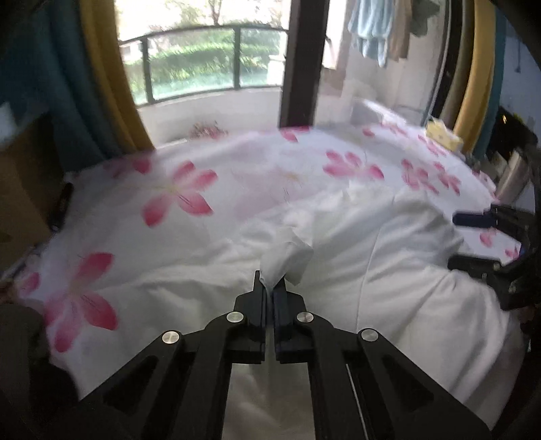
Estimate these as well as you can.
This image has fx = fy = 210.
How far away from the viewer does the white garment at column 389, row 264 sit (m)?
0.151 m
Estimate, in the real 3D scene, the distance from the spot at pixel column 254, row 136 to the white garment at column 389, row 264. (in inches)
11.1 in
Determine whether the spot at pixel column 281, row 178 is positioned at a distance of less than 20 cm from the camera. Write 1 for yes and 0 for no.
0
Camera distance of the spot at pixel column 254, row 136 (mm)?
329 mm
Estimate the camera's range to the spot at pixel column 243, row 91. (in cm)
150.2 cm
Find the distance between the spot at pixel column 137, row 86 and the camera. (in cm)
112.5 cm
